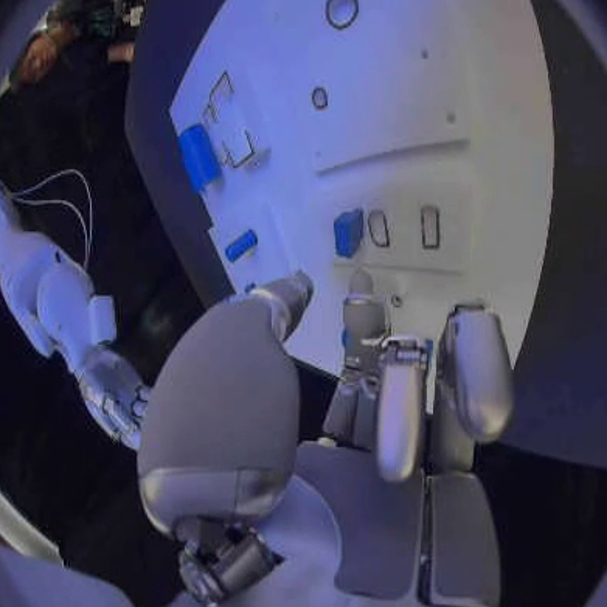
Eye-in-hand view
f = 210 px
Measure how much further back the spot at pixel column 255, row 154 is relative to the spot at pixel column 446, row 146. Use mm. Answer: 75
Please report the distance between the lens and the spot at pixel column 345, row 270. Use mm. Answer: 192
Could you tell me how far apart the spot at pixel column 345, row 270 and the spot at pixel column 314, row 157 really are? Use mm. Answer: 84
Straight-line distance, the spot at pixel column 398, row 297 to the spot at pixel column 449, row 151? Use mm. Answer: 92
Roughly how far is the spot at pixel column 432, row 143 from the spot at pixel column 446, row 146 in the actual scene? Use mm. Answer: 9
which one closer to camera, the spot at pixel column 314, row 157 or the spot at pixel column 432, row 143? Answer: spot at pixel column 432, row 143
